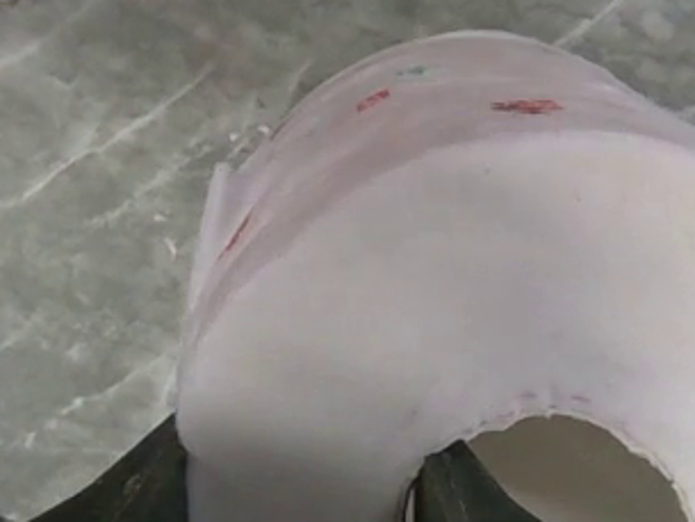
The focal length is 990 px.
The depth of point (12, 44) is 10 in.
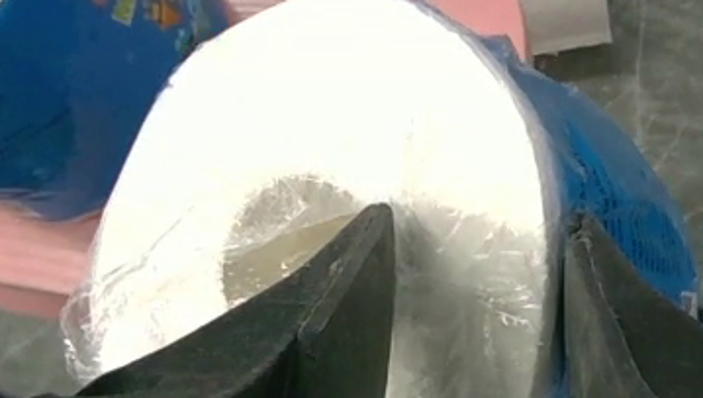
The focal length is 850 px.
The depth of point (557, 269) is 5 in.
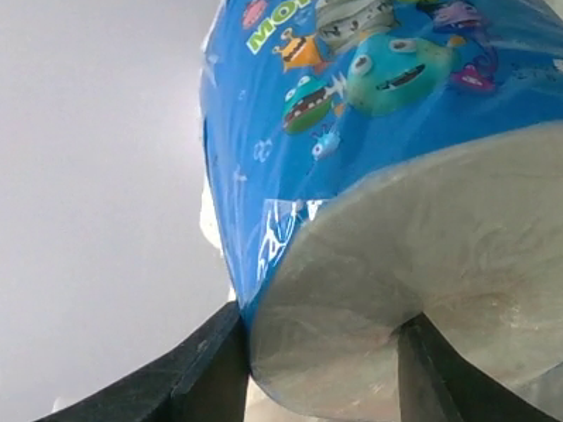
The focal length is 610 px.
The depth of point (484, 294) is 5 in.
